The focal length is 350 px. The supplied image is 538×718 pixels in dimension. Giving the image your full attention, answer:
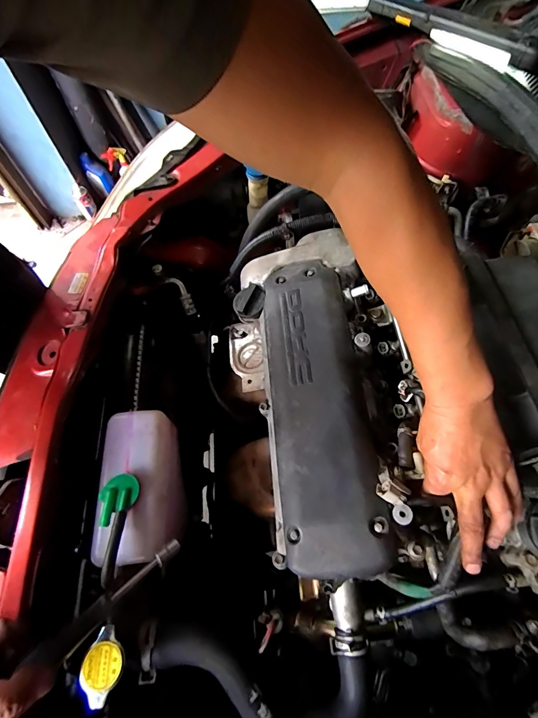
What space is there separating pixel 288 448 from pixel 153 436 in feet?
0.585

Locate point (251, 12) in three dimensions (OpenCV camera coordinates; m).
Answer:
(-0.008, -0.170, 0.165)

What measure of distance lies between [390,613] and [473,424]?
0.296 m

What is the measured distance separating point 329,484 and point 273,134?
12.85 inches

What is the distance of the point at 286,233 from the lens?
57.4 centimetres

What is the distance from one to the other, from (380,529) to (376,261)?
0.880 ft

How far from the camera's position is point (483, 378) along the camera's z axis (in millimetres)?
318

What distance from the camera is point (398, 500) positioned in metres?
0.363

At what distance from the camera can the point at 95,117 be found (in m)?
1.395

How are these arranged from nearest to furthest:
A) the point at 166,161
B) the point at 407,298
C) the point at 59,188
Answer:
the point at 407,298 → the point at 166,161 → the point at 59,188

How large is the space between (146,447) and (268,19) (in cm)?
43.0

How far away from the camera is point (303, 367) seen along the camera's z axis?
1.484ft

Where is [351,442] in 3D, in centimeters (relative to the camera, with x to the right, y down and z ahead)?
(9.1, 9.1, 38.6)

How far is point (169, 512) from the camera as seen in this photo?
1.520 ft

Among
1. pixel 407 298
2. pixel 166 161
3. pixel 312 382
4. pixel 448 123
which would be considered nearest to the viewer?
pixel 407 298

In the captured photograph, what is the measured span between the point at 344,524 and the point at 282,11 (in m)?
0.405

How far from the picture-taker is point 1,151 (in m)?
1.320

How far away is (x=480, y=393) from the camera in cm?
32.0

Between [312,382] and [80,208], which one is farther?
[80,208]

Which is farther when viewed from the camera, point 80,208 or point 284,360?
point 80,208

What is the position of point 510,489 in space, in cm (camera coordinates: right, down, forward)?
(23.8, 12.8, 34.4)

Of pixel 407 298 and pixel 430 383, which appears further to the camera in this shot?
pixel 430 383

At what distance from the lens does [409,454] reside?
39.4cm
